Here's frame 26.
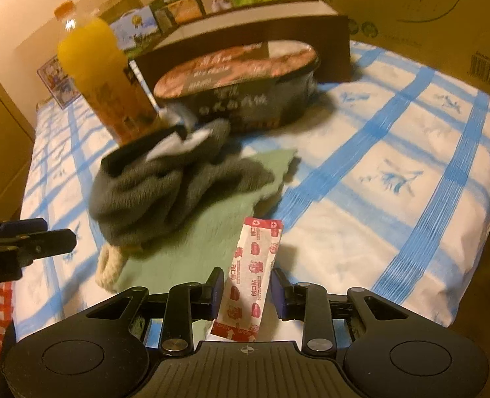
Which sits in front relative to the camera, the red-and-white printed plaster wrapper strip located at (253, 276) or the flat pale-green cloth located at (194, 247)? red-and-white printed plaster wrapper strip
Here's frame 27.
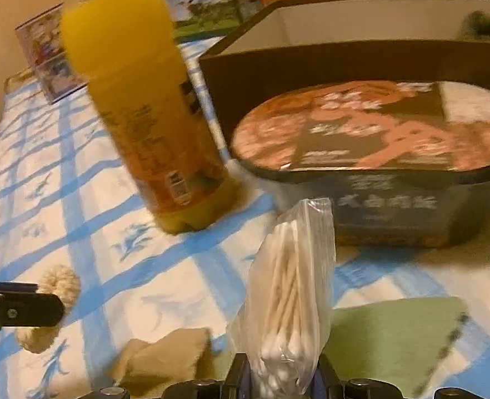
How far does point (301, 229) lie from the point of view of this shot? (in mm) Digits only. 157
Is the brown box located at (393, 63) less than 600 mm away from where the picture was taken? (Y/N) Y.
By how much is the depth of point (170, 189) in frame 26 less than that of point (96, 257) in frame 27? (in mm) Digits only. 194
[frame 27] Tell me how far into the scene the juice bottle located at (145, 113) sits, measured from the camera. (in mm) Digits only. 312
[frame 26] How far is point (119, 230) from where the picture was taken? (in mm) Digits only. 196
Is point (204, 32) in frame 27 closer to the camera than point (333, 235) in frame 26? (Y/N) N.
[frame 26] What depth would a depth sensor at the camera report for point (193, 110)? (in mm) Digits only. 273
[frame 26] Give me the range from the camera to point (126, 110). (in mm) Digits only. 315
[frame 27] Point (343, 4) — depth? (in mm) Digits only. 517
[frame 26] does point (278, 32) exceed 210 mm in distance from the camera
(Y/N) Y.
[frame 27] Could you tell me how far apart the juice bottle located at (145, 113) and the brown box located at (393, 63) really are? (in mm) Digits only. 200
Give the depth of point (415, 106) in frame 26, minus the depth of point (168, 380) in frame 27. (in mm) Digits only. 53
